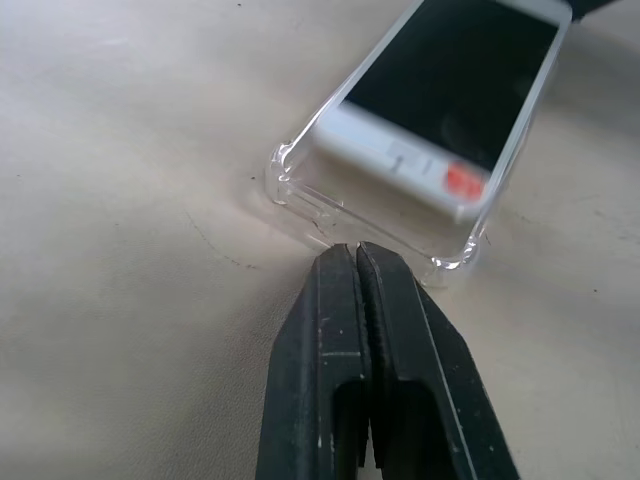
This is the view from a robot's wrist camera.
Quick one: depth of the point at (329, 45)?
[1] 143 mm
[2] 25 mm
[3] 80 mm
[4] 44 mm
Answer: [1]
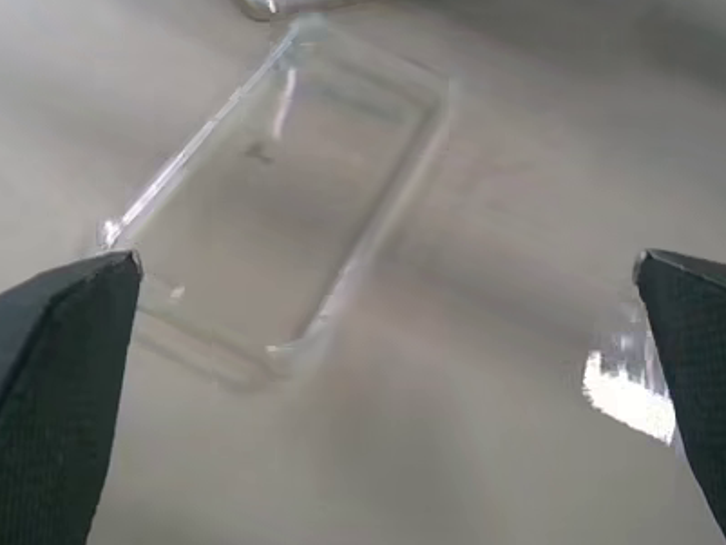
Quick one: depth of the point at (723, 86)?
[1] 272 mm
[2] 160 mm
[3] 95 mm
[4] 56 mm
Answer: [1]
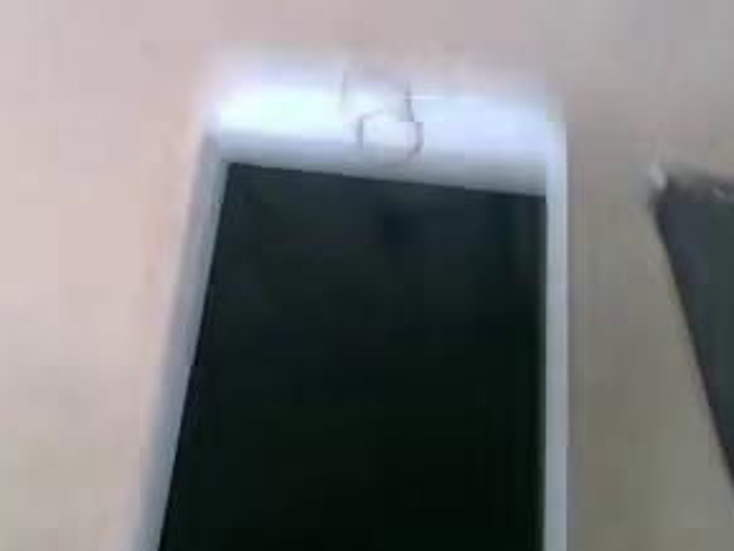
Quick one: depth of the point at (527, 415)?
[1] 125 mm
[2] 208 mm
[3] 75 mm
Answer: [1]
